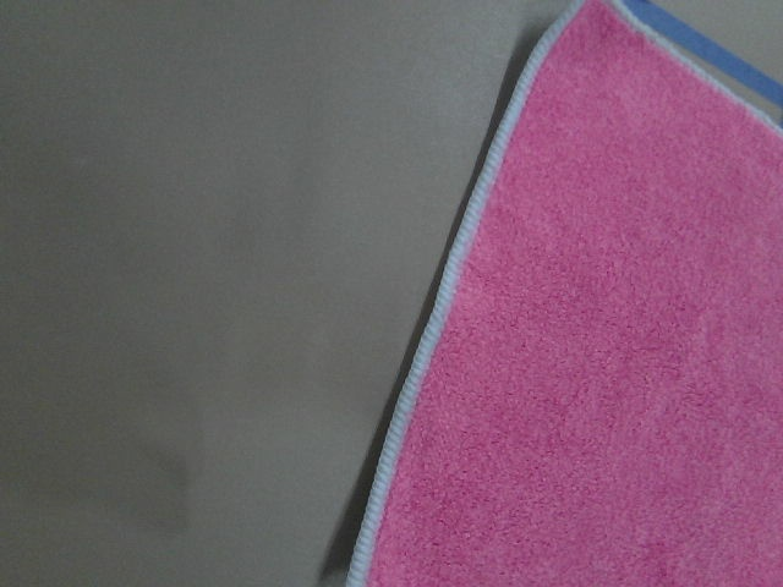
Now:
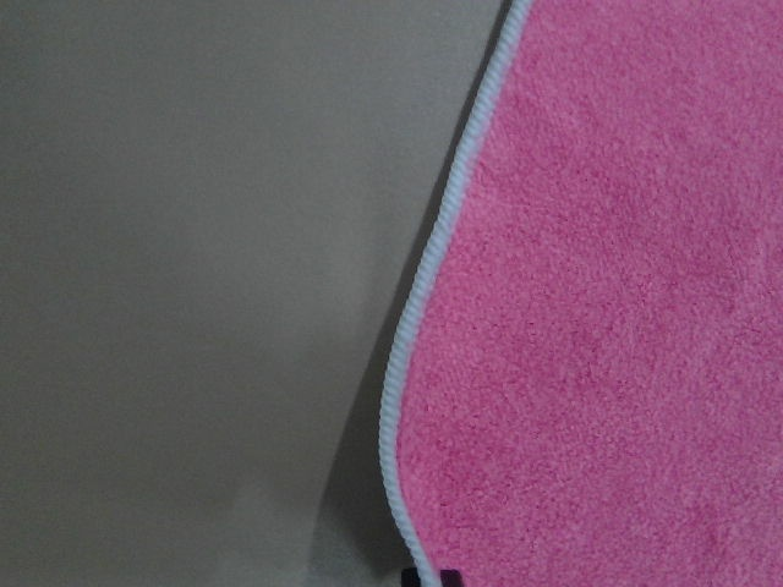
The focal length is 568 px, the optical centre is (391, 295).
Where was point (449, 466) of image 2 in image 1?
[442, 513]
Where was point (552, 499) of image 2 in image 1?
[527, 539]
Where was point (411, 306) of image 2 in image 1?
[410, 383]
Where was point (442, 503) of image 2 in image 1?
[434, 543]
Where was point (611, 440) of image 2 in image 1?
[576, 489]
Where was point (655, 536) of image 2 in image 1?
[613, 569]
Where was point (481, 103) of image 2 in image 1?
[469, 215]
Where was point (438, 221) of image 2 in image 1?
[433, 313]
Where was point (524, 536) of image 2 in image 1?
[504, 570]
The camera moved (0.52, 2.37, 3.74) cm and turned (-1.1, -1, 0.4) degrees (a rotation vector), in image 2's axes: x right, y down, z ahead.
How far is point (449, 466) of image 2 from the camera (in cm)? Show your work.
Match in image 1: (442, 513)
Lens distortion: small
With the camera's turn undone = (442, 513) rotated by (1.1, 1, -0.4) degrees = (453, 501)
Disparity in y = 501 − 466 = 35 px
Pixels from centre = 501 − 295 = 206 px
Depth = (focal length × move down − pixels from centre × move ahead) / disparity = (568 × 2.37 − 206 × 3.74) / 35 = (1346.16 − 770.44) / 35 = 575.72 / 35 = 16.4 cm
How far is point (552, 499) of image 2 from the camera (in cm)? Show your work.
Match in image 1: (527, 539)
Lens distortion: small
With the camera's turn undone = (527, 539) rotated by (1.1, 1, -0.4) degrees = (538, 526)
Disparity in y = 526 − 499 = 27 px
Pixels from centre = 526 − 295 = 231 px
Depth = (focal length × move down − pixels from centre × move ahead) / disparity = (568 × 2.37 − 231 × 3.74) / 27 = (1346.16 − 863.94) / 27 = 482.22 / 27 = 17.9 cm
